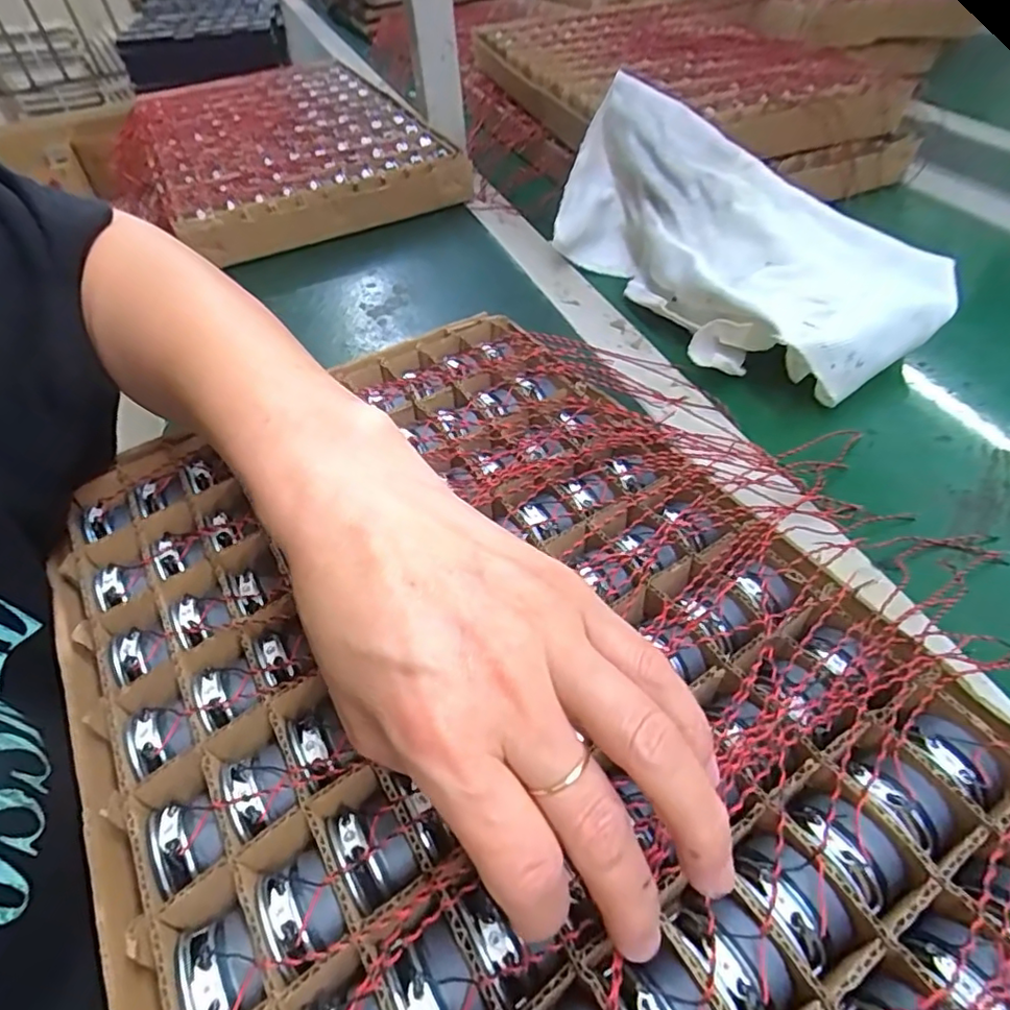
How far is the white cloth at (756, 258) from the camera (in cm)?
43.1
